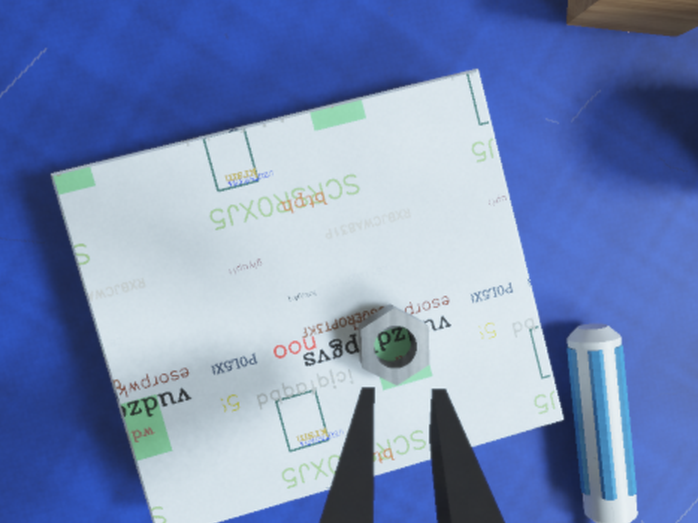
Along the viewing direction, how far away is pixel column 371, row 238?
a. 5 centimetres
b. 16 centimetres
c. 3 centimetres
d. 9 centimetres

b. 16 centimetres

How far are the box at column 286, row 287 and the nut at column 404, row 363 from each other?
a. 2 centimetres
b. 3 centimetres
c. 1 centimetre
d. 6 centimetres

b. 3 centimetres

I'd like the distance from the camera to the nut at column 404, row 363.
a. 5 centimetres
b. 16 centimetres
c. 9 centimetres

b. 16 centimetres

